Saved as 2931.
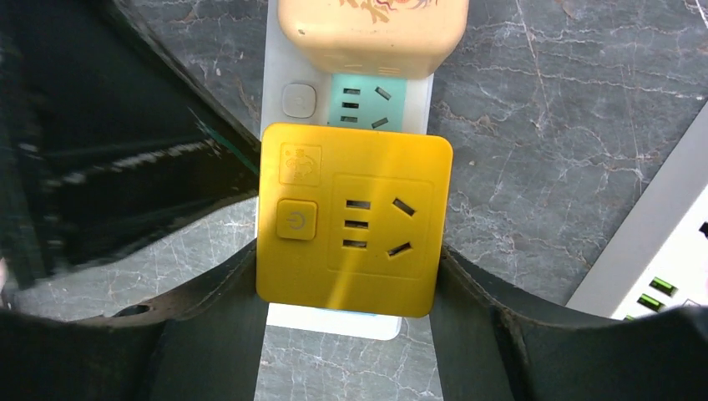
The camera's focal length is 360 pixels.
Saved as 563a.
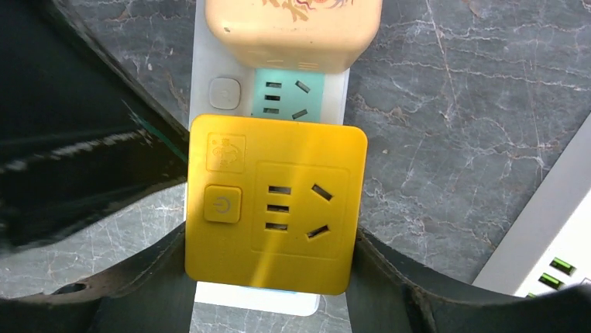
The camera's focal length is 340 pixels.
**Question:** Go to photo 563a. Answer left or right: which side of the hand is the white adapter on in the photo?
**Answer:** right

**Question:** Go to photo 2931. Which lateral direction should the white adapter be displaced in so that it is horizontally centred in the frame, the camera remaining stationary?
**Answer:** left

